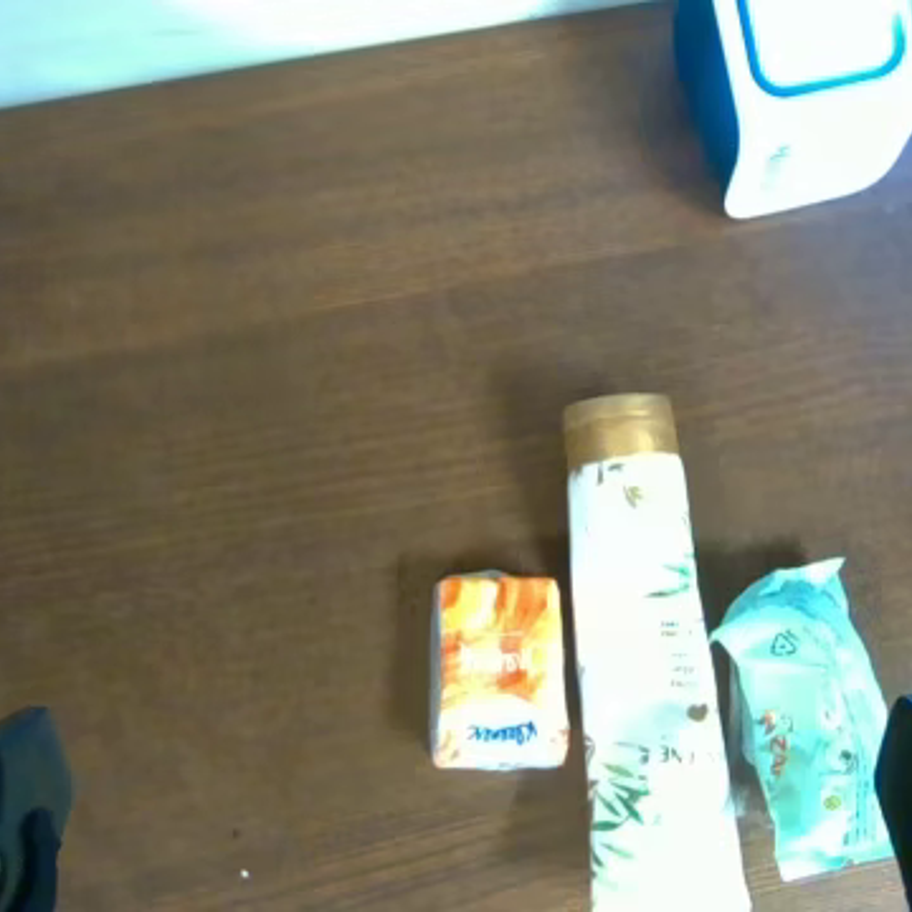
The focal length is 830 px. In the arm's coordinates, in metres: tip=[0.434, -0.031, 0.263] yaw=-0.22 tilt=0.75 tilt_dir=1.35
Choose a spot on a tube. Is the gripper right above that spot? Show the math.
Tube: at (665, 839)
Going straight down, the gripper lands at: (476, 716)
Error right in the image ~ 0.071 m
Error up in the image ~ -0.044 m
Image right, in the arm's axes = (cos(yaw), sin(yaw)) = (cos(-0.22), sin(-0.22)) = (0.976, -0.218)
Image up, in the arm's axes = (-sin(yaw), cos(yaw)) = (0.218, 0.976)
Move = error right * image right + error up * image up = 0.071 * (0.976, -0.218) + (-0.044) * (0.218, 0.976) = (0.060, -0.058) m
Goal = tip + move = (0.434, -0.031) + (0.060, -0.058) = (0.494, -0.089) m
Distance to move = sqrt(0.060**2 + (-0.058)**2) = 0.083 m
Lined up (within 0.02 m)? 0.083 >= 0.02, so no
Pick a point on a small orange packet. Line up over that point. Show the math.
Small orange packet: at (502, 725)
Going straight down, the gripper lands at: (476, 716)
Error right in the image ~ 0.011 m
Error up in the image ~ -0.004 m
Image right, in the arm's axes = (cos(yaw), sin(yaw)) = (cos(-0.22), sin(-0.22)) = (0.976, -0.218)
Image up, in the arm's axes = (-sin(yaw), cos(yaw)) = (0.218, 0.976)
Move = error right * image right + error up * image up = 0.011 * (0.976, -0.218) + (-0.004) * (0.218, 0.976) = (0.010, -0.006) m
Goal = tip + move = (0.434, -0.031) + (0.010, -0.006) = (0.444, -0.037) m
Distance to move = sqrt(0.010**2 + (-0.006)**2) = 0.012 m
Lined up before moving (within 0.02 m)? 0.012 < 0.02, so yes
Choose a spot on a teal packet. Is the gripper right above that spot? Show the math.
Teal packet: at (806, 708)
Going straight down, the gripper lands at: (476, 716)
Error right in the image ~ 0.126 m
Error up in the image ~ 0.003 m
Image right, in the arm's axes = (cos(yaw), sin(yaw)) = (cos(-0.22), sin(-0.22)) = (0.976, -0.218)
Image up, in the arm's axes = (-sin(yaw), cos(yaw)) = (0.218, 0.976)
Move = error right * image right + error up * image up = 0.126 * (0.976, -0.218) + 0.003 * (0.218, 0.976) = (0.124, -0.025) m
Goal = tip + move = (0.434, -0.031) + (0.124, -0.025) = (0.558, -0.056) m
Distance to move = sqrt(0.124**2 + (-0.025)**2) = 0.126 m
Lined up (within 0.02 m)? 0.126 >= 0.02, so no
